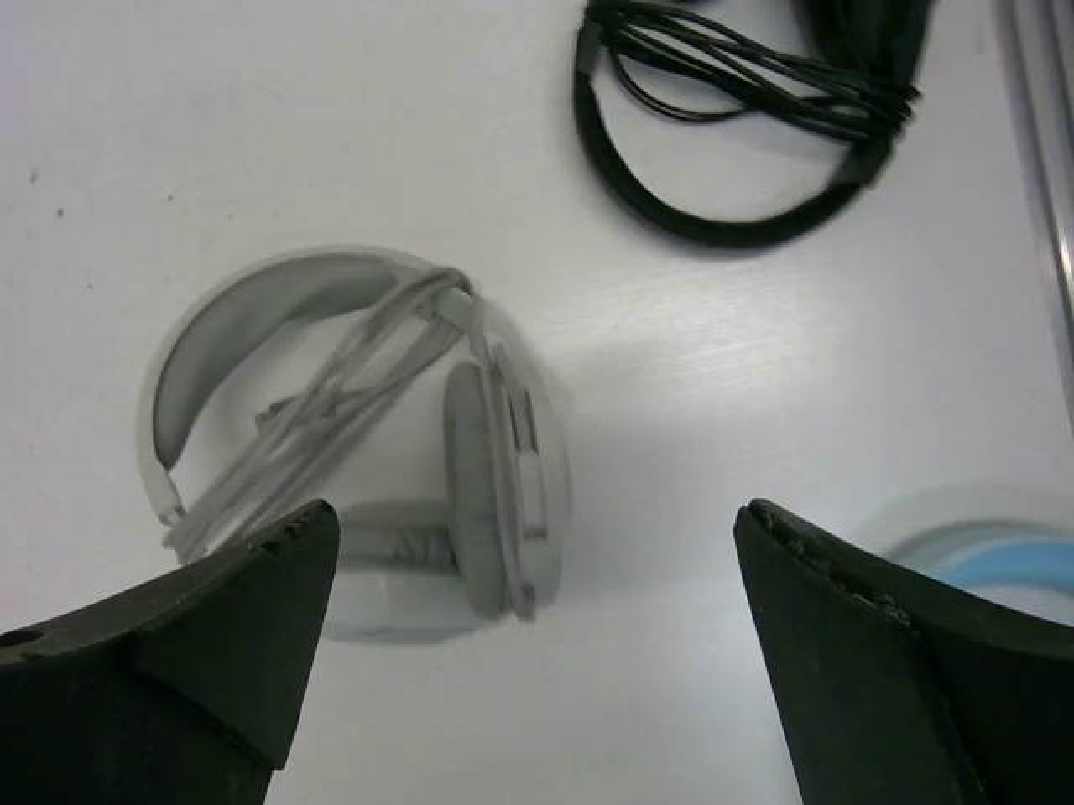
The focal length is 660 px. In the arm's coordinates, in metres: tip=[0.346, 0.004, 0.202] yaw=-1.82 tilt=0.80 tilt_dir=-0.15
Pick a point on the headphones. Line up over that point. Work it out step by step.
Headphones: pixel (361, 445)
Spot straight below the gripper: (583, 430)
Offset right in the picture ≈ -0.125 m
Offset up in the picture ≈ -0.008 m
Picture right, in the arm's axes = (cos(yaw), sin(yaw)) = (cos(-1.82), sin(-1.82)) = (-0.247, -0.969)
Picture up, in the arm's axes = (-sin(yaw), cos(yaw)) = (0.969, -0.247)
Move = offset right * picture right + offset up * picture up = -0.125 * (-0.247, -0.969) + (-0.008) * (0.969, -0.247) = (0.023, 0.123) m
Target = tip + move = (0.346, 0.004) + (0.023, 0.123) = (0.369, 0.127) m
Length of the move = sqrt(0.023^2 + 0.123^2) = 0.125 m
Lined up to begin with (within 0.02 m)? 0.125 >= 0.02, so no
